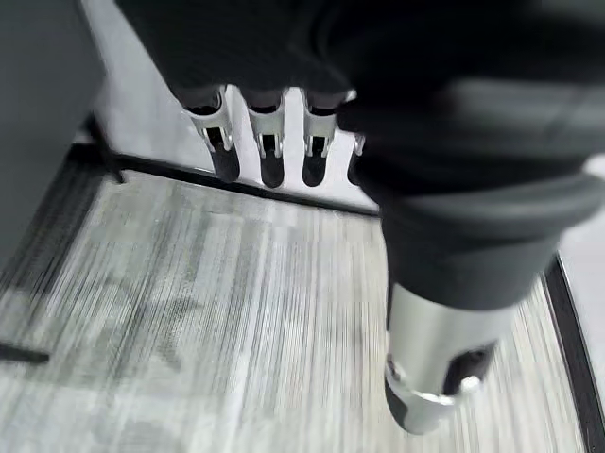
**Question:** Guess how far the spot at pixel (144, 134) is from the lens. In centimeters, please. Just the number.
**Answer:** 60.6

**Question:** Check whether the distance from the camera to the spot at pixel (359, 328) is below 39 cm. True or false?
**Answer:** False.

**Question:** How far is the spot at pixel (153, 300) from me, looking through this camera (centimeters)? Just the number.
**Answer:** 60.5

